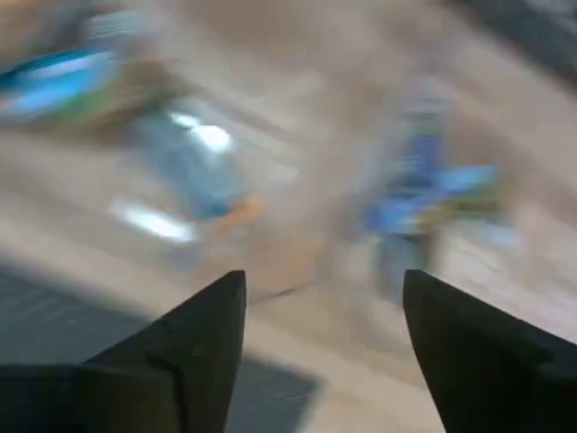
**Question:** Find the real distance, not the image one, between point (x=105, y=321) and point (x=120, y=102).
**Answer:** 0.125 m

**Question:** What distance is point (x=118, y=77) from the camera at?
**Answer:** 0.222 m

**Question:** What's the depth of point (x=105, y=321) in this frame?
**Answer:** 0.221 m

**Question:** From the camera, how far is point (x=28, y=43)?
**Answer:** 0.211 m

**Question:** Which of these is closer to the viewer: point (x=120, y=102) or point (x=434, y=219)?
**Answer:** point (x=120, y=102)

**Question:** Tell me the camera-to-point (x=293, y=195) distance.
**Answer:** 0.247 m

